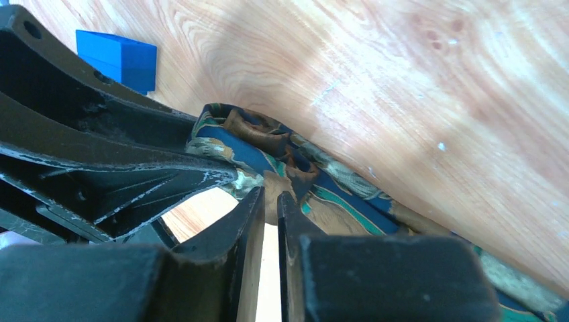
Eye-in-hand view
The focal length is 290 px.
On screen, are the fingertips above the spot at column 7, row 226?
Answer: yes
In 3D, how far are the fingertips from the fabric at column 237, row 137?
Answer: about 3.6 centimetres
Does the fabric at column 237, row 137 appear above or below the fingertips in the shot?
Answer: above
